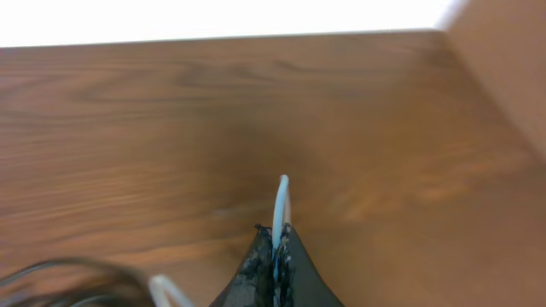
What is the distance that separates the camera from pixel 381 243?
1.118 feet

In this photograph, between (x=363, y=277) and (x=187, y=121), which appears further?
(x=187, y=121)

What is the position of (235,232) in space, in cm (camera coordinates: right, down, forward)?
(-4.0, 9.3, 32.0)

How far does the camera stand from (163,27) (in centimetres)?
43.4

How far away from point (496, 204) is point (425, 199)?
0.376 ft

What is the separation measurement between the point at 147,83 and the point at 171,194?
181 mm

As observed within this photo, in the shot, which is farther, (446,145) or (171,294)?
(446,145)

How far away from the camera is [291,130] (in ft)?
1.337

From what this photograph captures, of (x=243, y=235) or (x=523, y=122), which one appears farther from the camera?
(x=523, y=122)

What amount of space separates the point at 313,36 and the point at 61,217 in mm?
483

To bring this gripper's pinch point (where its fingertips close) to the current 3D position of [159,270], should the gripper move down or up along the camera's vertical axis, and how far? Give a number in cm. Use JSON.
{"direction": "down", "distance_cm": 8.9}

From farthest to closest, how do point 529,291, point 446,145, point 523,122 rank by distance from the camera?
point 523,122 > point 446,145 > point 529,291

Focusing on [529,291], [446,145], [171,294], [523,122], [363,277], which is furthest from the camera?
[523,122]

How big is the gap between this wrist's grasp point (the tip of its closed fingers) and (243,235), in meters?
0.235

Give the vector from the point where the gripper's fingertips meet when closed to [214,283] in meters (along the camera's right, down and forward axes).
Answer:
(-0.058, 0.103, 0.195)

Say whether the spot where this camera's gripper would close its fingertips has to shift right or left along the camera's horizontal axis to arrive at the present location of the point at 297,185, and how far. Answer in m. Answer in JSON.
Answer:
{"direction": "right", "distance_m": 0.035}

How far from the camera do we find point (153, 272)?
0.285 m

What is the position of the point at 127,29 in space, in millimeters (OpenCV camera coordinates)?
(-217, -186, 417)

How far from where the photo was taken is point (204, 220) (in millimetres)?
321

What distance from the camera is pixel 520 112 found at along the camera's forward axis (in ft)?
1.582

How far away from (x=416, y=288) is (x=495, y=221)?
169mm

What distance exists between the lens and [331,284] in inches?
12.09

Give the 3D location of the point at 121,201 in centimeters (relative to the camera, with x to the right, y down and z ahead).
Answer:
(-17.1, 5.7, 31.7)

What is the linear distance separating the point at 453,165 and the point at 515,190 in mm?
98

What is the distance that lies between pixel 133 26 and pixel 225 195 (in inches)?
11.71

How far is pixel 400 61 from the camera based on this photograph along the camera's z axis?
1.739 feet

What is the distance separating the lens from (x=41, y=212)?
297 millimetres
